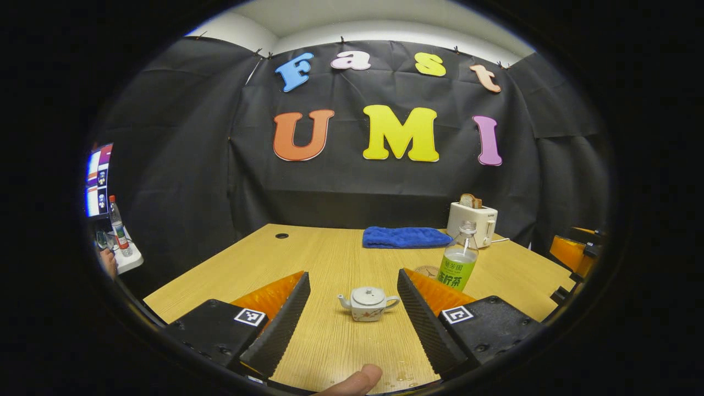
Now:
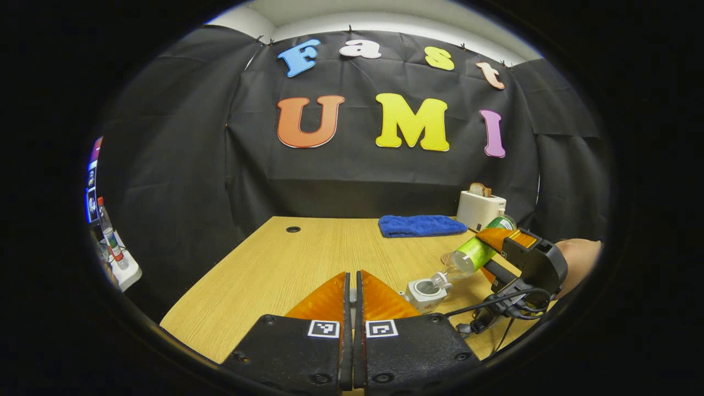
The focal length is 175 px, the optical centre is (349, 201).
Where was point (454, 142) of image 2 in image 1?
[444, 151]
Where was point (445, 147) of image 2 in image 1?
[435, 157]
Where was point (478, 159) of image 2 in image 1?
[471, 169]
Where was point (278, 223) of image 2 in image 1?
[270, 229]
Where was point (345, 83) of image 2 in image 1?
[336, 96]
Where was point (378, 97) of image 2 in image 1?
[366, 109]
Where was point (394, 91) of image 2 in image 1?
[381, 102]
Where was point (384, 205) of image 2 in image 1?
[373, 217]
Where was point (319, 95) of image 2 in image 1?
[311, 109]
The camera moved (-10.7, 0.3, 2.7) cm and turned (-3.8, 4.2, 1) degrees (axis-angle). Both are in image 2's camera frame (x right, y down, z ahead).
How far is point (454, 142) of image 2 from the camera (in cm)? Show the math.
In image 1: (444, 151)
Lens distortion: too large to triangulate
Depth ≈ 66.1 cm
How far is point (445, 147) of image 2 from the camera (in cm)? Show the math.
In image 1: (435, 157)
Lens distortion: too large to triangulate
Depth ≈ 66.9 cm
